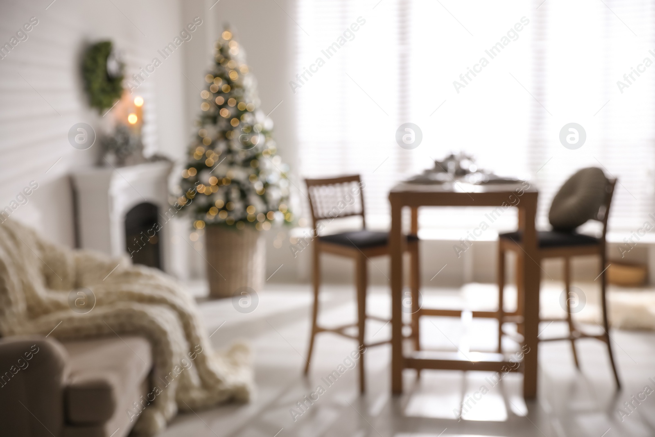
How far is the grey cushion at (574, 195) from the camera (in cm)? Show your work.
Opposite edges: (593, 167), (566, 232)
True size ≈ 32.4 cm
Apparent size = √((593 − 566)² + (232 − 167)²) = 70 px
Focal length ≈ 590 px
Depth = focal length × true size ÷ apparent size = 590 × 32.4 ÷ 70 = 273.1 cm
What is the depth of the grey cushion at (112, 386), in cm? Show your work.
Opposite edges: (107, 337), (107, 436)
True size ≈ 33.1 cm
Apparent size = 436 − 337 = 99 px
Depth = focal length × true size ÷ apparent size = 590 × 33.1 ÷ 99 = 197.3 cm
